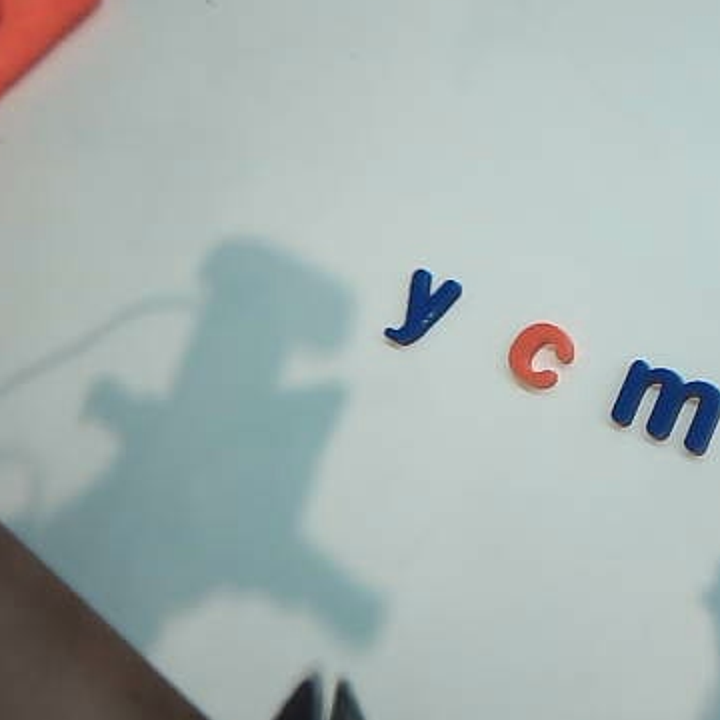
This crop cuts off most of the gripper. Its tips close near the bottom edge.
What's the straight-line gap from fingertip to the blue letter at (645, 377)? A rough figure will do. ~24 centimetres
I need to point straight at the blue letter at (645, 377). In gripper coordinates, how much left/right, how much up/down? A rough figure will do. 9 centimetres right; 9 centimetres down
